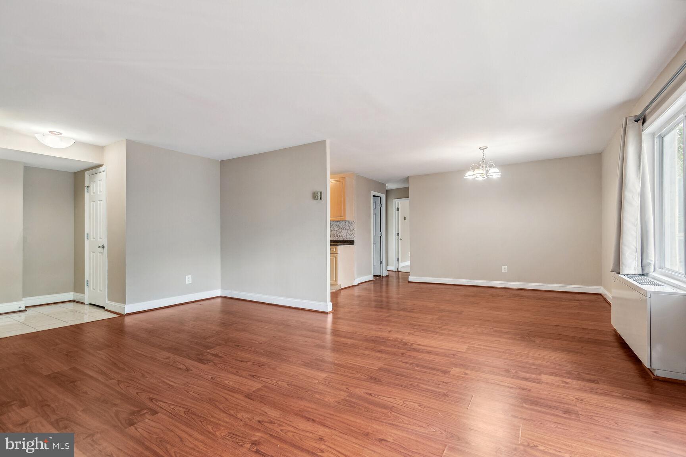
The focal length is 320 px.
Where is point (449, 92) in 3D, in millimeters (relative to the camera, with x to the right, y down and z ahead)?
(1011, -1293, 3045)

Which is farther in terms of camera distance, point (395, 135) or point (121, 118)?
point (395, 135)

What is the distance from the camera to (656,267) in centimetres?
318

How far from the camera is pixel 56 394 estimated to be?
2.24m

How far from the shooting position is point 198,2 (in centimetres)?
184

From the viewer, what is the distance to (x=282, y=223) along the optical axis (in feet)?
16.6

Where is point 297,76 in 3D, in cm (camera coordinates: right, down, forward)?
(-39, -129, 272)

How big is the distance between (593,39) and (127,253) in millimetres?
5517

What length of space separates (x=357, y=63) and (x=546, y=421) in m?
2.74

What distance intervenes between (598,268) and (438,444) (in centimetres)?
559

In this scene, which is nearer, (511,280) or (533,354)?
(533,354)

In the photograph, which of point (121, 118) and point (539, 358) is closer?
point (539, 358)

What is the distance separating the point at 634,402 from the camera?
210 cm

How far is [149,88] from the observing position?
294 centimetres

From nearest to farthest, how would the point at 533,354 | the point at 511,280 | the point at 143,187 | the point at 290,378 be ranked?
1. the point at 290,378
2. the point at 533,354
3. the point at 143,187
4. the point at 511,280

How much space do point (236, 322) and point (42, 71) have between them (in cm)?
308

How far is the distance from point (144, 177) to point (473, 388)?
4935 millimetres

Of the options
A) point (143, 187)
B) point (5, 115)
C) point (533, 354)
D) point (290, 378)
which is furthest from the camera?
point (143, 187)

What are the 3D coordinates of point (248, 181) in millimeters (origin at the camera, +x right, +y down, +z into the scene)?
(-1615, -795, 5477)

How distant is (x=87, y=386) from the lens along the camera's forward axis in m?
2.35

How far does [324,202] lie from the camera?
462 centimetres

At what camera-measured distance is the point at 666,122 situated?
285 cm

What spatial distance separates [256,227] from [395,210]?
16.0 feet
